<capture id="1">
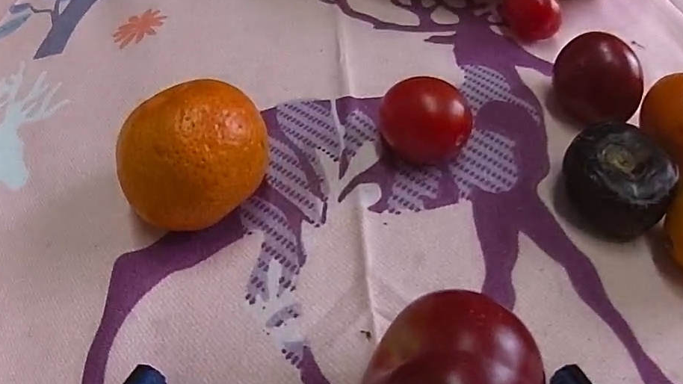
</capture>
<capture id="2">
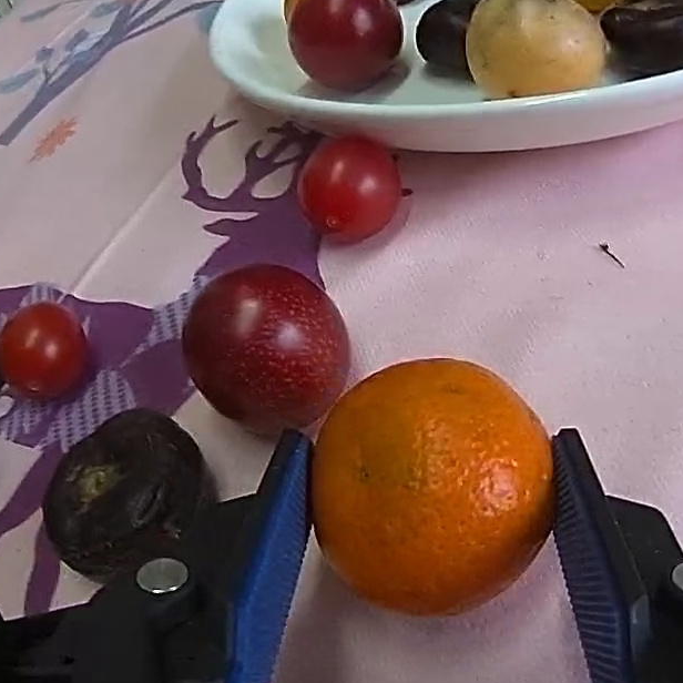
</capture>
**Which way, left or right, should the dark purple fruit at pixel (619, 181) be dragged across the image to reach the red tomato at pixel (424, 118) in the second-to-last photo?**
left

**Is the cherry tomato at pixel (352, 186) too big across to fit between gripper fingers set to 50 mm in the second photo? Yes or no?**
no

